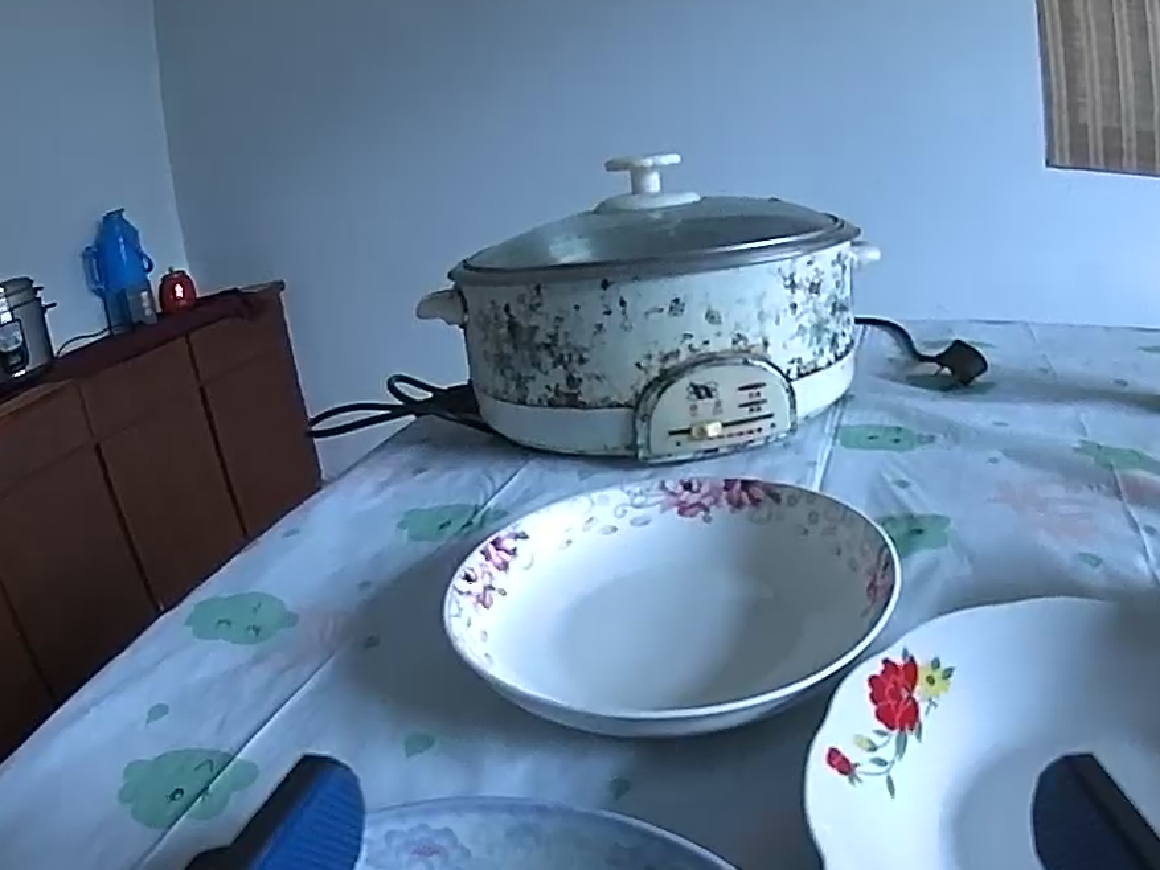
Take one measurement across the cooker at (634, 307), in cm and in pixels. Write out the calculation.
True size ≈ 26.9 cm
Edges: (450, 271), (856, 352)
Apparent size = √((856 − 450)² + (352 − 271)²) = 414 px
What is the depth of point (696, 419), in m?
0.46
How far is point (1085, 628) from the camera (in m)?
0.26
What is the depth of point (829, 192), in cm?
172.3
